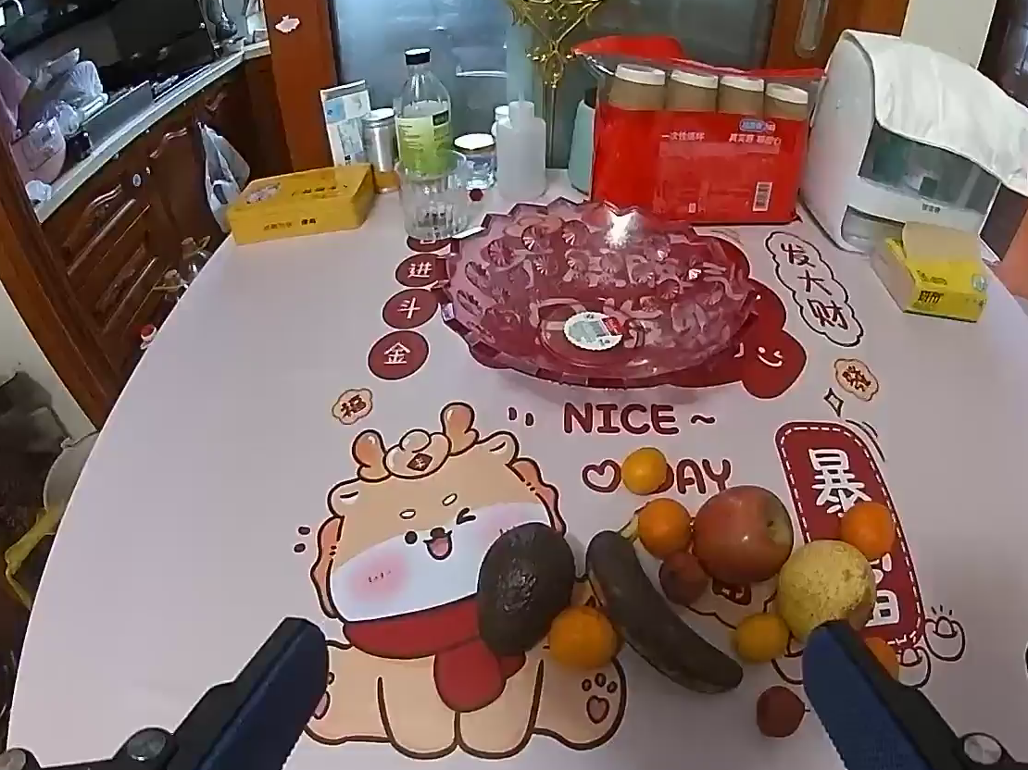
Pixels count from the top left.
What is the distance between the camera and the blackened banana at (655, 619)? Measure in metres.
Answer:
About 0.311 metres from the camera.
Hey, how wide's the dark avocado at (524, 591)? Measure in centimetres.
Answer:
Somewhere near 5.6 centimetres.
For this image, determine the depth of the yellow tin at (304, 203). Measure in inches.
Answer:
The depth is 23.2 inches.
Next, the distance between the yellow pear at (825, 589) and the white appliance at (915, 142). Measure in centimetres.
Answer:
Roughly 57.1 centimetres in a straight line.
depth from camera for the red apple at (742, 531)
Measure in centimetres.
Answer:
34.1 centimetres, roughly.
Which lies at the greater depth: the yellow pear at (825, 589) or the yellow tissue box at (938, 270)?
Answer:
The yellow tissue box is farther.
